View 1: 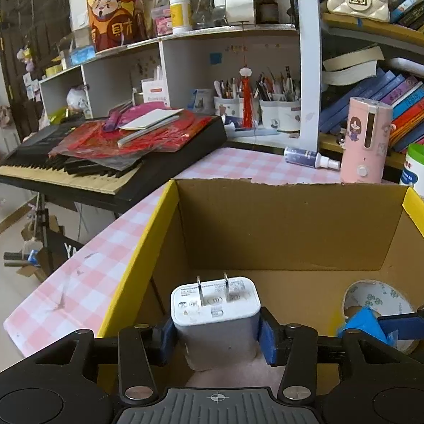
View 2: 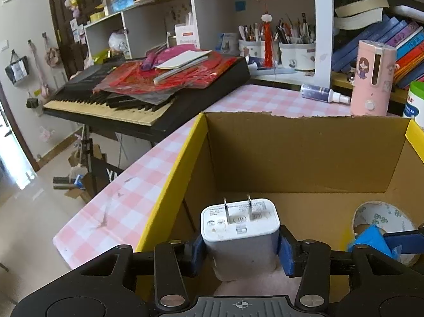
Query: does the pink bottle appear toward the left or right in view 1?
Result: right
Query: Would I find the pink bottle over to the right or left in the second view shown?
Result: right
